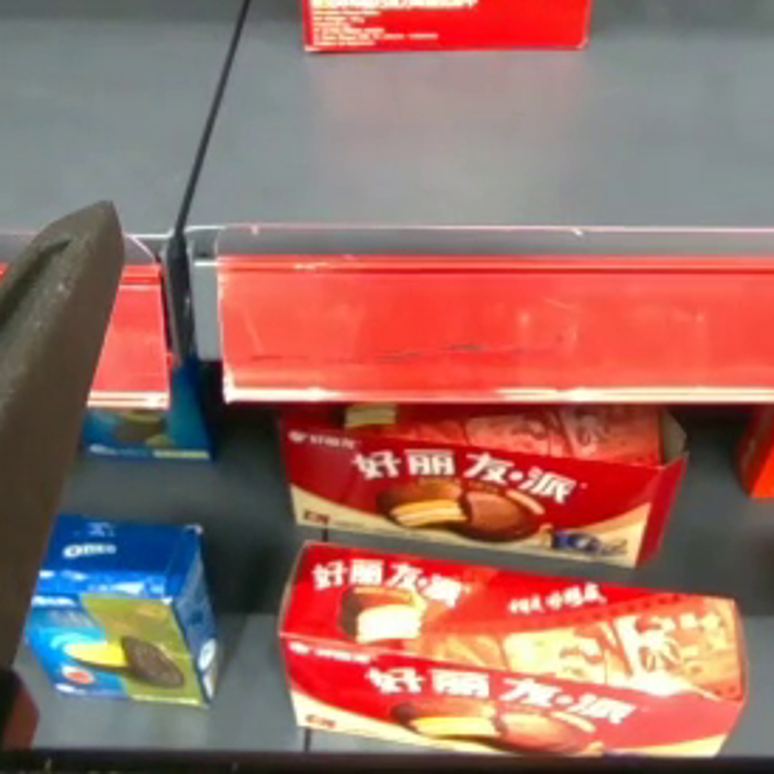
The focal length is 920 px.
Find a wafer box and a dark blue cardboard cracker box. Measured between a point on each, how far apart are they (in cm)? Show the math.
Wafer box: at (450, 656), depth ≈ 48.6 cm
Dark blue cardboard cracker box: at (122, 634), depth ≈ 51.9 cm
Offset across the image ≈ 18.5 cm
Depth offset = 51.9 - 48.6 = 3.3 cm
Total distance = √(offset across the image² + depth offset²) = √(18.5² + 3.3²) = 18.8 cm
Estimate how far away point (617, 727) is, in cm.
49.0
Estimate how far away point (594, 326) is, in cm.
26.5
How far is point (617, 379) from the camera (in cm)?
27.0
